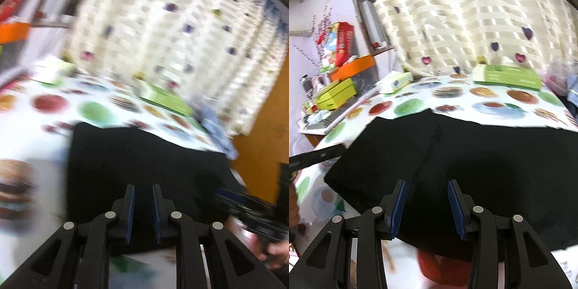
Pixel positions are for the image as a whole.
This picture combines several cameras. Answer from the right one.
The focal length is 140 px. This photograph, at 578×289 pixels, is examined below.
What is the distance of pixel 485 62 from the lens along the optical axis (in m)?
0.48

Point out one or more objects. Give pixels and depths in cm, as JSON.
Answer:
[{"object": "green box", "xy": [507, 77], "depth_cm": 34.8}, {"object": "tissue pack", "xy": [395, 82], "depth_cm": 49.2}, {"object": "black pants", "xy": [471, 169], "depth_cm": 16.7}, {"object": "desk", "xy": [493, 100], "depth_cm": 30.8}]

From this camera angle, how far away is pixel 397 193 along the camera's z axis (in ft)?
0.30

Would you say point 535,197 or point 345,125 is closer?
point 535,197

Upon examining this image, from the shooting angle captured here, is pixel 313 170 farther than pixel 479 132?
Yes

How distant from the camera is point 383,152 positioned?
217 millimetres

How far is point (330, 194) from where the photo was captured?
18.5 cm

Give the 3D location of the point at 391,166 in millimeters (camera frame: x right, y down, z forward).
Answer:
(-61, 33, 193)

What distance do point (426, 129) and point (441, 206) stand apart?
0.475ft

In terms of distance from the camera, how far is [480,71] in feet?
1.25

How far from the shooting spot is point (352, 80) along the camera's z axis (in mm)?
576

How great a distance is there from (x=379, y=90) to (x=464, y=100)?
393 mm

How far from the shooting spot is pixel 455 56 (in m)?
0.50

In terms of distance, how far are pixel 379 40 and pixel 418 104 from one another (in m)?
0.68

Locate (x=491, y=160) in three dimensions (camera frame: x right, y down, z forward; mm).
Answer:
(76, 21, 168)

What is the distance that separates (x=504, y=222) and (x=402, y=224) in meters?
0.11

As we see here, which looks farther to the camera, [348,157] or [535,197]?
[348,157]

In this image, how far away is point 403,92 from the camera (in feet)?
1.59
